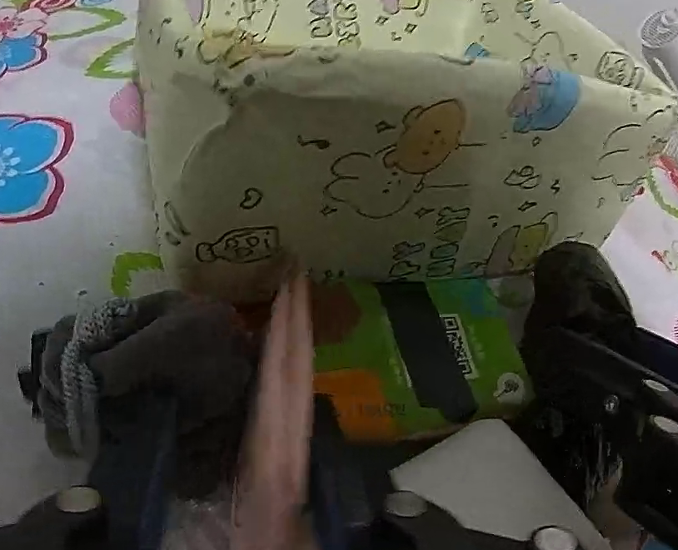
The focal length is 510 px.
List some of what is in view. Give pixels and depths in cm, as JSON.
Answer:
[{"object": "green tissue pack", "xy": [423, 366], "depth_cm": 15.2}, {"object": "thin pink cloth", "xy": [281, 408], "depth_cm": 10.5}]

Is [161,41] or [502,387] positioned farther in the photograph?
[502,387]

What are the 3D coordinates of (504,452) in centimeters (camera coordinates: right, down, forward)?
(4.4, 4.4, 12.1)

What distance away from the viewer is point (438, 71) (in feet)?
0.38

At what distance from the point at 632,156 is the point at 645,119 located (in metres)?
0.02

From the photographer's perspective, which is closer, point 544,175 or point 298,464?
point 298,464

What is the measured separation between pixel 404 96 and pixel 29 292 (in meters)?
0.14

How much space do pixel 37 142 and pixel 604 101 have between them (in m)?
0.24

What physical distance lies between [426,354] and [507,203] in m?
0.06

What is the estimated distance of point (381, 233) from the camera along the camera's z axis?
156mm

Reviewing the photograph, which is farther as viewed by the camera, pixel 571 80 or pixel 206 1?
pixel 206 1

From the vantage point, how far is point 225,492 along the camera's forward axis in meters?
0.13

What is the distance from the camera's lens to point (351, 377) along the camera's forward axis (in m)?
0.14

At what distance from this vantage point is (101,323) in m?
0.12

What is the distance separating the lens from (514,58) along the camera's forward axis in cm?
24.9

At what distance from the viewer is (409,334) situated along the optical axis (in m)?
0.16

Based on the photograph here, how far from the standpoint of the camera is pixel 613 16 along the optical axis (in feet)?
2.26

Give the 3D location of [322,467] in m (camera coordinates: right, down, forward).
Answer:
(-0.002, 0.035, 0.089)
